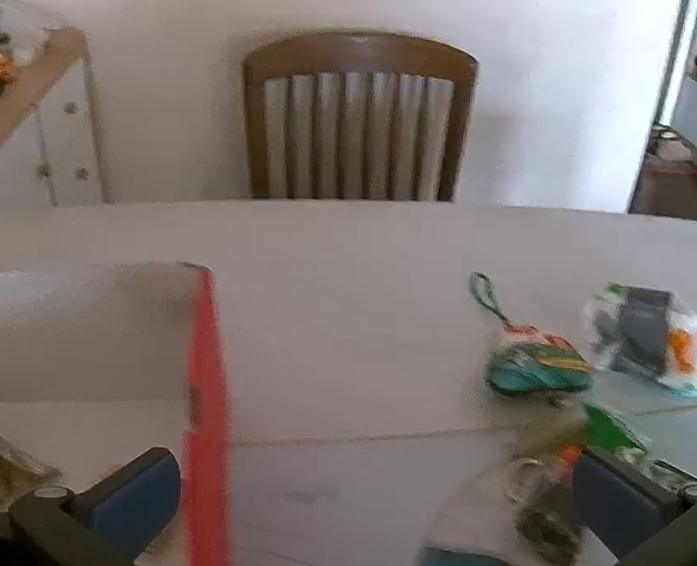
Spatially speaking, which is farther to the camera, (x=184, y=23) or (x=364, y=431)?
(x=184, y=23)

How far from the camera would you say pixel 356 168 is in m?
1.227

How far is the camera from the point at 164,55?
109.6cm

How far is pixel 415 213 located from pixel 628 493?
1.687 ft

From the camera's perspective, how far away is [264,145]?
1126mm

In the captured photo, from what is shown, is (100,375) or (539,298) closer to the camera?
(100,375)

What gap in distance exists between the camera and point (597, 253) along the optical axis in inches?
22.26

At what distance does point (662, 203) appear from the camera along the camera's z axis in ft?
7.613

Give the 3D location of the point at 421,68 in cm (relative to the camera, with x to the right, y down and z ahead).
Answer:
(13.3, -40.2, 108.9)

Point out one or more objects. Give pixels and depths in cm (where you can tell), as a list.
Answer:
- pale table (368, 254): 54.4 cm
- red-and-white cardboard box (209, 384)

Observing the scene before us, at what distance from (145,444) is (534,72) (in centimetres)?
114.0

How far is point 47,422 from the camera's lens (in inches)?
14.54

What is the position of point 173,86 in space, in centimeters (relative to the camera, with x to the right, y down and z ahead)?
(-34.9, -39.0, 113.9)

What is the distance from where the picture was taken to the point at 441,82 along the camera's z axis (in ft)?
3.711

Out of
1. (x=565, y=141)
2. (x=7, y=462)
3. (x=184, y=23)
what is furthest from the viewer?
(x=565, y=141)

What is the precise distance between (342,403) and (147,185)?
99.2 centimetres

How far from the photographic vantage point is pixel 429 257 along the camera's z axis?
21.45 inches

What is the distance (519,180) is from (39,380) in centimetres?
120.4
